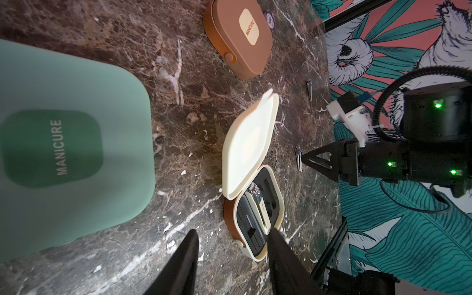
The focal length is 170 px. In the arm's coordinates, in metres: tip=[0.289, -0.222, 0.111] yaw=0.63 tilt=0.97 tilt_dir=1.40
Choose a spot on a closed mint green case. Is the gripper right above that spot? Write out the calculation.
Closed mint green case: at (76, 127)
Spot straight below the gripper: (161, 209)
Offset right in the picture ≈ -0.067 m
Offset up in the picture ≈ 0.060 m
Picture right, in the arm's axes = (cos(yaw), sin(yaw)) = (cos(0.63), sin(0.63)) = (0.808, 0.589)
Picture up, in the arm's axes = (-sin(yaw), cos(yaw)) = (-0.589, 0.808)
Move = offset right · picture right + offset up · picture up = -0.067 · (0.808, 0.589) + 0.060 · (-0.589, 0.808) = (-0.089, 0.009) m
Goal = tip + move = (0.289, -0.222) + (-0.089, 0.009) = (0.200, -0.213) m
Distance to move = √((-0.089)² + 0.009²) = 0.089 m
Lined up (within 0.02 m)? 0.089 ≥ 0.02, so no
